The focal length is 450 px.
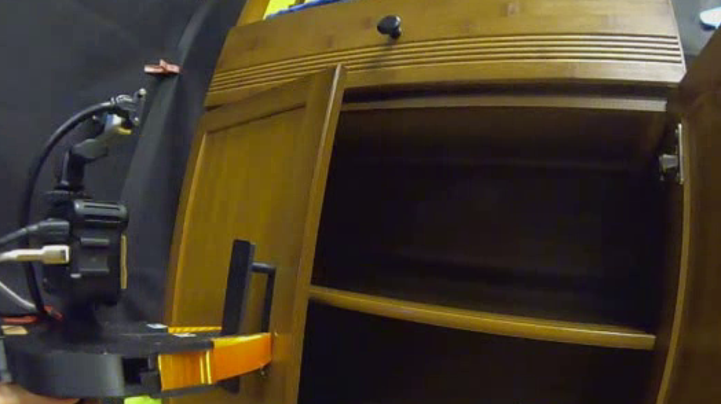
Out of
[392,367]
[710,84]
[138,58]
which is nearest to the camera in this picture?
[710,84]

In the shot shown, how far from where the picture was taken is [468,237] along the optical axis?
2.287 ft

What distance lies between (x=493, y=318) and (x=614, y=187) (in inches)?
16.13

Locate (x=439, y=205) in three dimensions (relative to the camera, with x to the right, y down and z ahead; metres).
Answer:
(0.133, 0.006, 0.733)

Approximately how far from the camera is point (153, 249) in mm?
1098

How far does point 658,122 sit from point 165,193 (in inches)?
44.49

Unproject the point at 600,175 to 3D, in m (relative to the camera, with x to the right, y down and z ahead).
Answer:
(0.376, -0.052, 0.620)

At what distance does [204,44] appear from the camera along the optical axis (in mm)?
1201

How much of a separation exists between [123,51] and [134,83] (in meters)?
0.110

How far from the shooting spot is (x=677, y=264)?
242 millimetres

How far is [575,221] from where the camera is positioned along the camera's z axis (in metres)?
0.625

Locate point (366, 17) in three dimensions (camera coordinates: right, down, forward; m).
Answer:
(0.003, -0.241, 0.465)

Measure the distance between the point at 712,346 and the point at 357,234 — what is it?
64.7cm

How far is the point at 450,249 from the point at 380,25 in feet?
1.403

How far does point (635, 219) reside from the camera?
57.8cm

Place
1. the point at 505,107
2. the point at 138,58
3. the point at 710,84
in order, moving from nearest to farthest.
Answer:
1. the point at 710,84
2. the point at 505,107
3. the point at 138,58

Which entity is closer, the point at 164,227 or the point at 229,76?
the point at 229,76

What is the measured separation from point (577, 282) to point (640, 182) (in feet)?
0.672

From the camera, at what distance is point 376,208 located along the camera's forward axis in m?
0.785

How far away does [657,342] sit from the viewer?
0.257 metres

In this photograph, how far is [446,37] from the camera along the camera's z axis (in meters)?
0.407

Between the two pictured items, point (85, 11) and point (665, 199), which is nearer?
point (665, 199)
